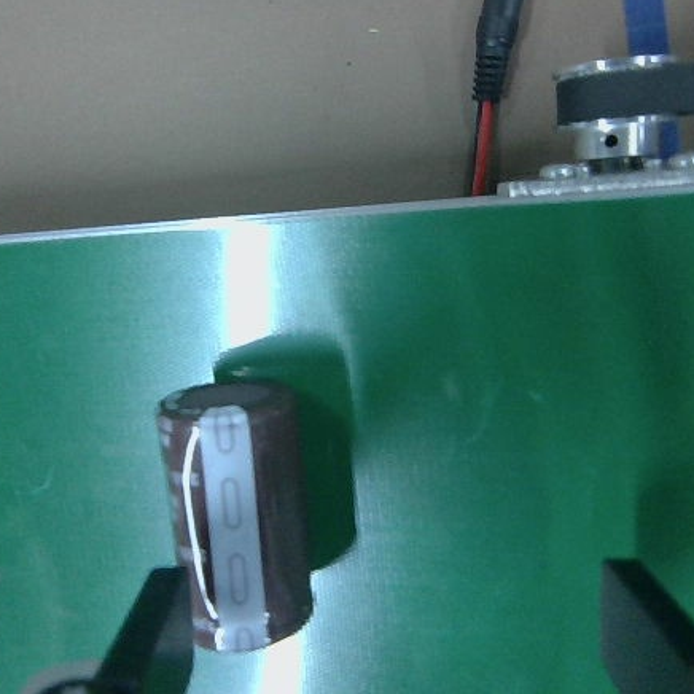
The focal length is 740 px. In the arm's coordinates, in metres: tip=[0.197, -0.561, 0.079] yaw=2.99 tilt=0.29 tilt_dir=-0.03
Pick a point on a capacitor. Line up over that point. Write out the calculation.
Capacitor: at (231, 454)
Going straight down, the gripper lands at: (403, 557)
Offset right in the image ≈ -0.031 m
Offset up in the image ≈ 0.031 m
Image right, in the arm's axes = (cos(yaw), sin(yaw)) = (cos(2.99), sin(2.99)) = (-0.989, 0.151)
Image up, in the arm's axes = (-sin(yaw), cos(yaw)) = (-0.151, -0.989)
Move = offset right * image right + offset up * image up = -0.031 * (-0.989, 0.151) + 0.031 * (-0.151, -0.989) = (0.026, -0.035) m
Goal = tip + move = (0.197, -0.561) + (0.026, -0.035) = (0.223, -0.596) m
Distance to move = sqrt(0.026^2 + (-0.035)^2) = 0.044 m
Lined up already (within 0.02 m)? 0.044 >= 0.02, so no
